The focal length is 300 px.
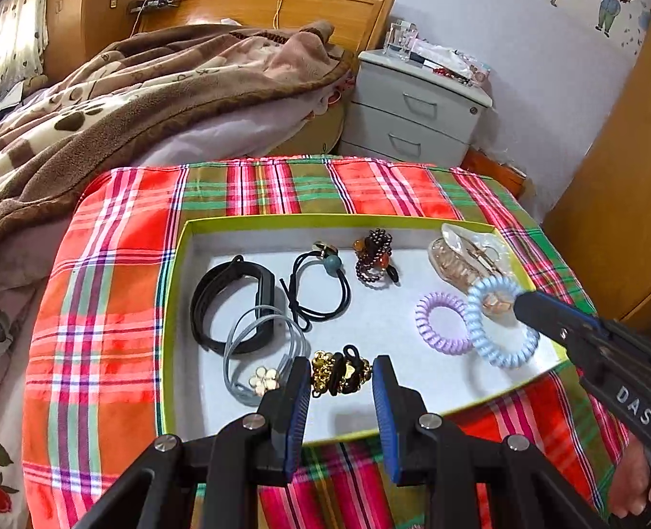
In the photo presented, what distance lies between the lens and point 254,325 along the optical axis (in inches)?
6.36

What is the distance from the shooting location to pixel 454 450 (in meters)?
0.057

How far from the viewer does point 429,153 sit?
823 mm

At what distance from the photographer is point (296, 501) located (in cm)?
11.5

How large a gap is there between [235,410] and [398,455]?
111 millimetres

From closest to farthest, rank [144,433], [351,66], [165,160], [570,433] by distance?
[144,433]
[570,433]
[165,160]
[351,66]

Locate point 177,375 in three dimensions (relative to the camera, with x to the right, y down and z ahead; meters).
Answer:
(-0.080, 0.057, 0.136)

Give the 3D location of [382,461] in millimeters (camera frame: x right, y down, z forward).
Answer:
(30, 109, 135)

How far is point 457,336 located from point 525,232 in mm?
228

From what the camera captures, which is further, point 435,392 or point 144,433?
point 435,392

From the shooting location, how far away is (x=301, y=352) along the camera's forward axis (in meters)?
0.173

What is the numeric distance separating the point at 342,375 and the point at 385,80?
0.845m

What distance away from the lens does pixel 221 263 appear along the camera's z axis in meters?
0.209

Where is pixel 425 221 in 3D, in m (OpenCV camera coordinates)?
(0.085, -0.037, 0.240)

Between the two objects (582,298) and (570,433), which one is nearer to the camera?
(570,433)

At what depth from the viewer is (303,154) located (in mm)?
744

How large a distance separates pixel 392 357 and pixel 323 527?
0.378 feet

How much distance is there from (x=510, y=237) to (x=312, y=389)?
0.311m

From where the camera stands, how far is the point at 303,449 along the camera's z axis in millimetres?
136

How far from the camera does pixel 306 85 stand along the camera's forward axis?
55.0 centimetres

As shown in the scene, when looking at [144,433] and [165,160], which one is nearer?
[144,433]

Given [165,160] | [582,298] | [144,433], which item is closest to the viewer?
[144,433]

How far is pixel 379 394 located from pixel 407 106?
853mm
